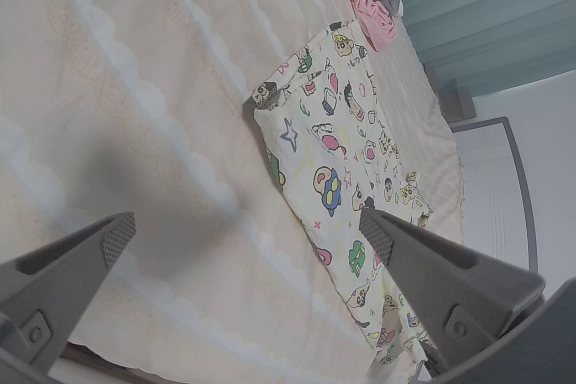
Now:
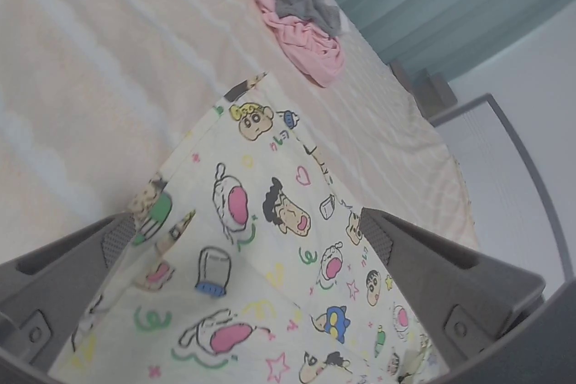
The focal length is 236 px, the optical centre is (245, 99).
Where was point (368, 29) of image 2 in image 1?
[410, 28]
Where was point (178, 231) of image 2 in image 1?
[313, 76]
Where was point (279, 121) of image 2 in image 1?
[355, 51]
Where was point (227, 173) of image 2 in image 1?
[330, 64]
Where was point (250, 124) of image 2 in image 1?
[339, 47]
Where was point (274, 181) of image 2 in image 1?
[349, 84]
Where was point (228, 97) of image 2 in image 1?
[331, 27]
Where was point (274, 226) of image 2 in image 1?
[347, 106]
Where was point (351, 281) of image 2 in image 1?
[377, 173]
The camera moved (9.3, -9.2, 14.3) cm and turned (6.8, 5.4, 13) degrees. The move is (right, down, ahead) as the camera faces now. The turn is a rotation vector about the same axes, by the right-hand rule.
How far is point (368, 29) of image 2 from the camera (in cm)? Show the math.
In image 1: (410, 28)
Lens distortion: too large to triangulate
Estimated depth ≈ 131.6 cm
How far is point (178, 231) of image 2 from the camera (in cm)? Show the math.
In image 1: (313, 76)
Lens distortion: too large to triangulate
Estimated depth ≈ 13.5 cm
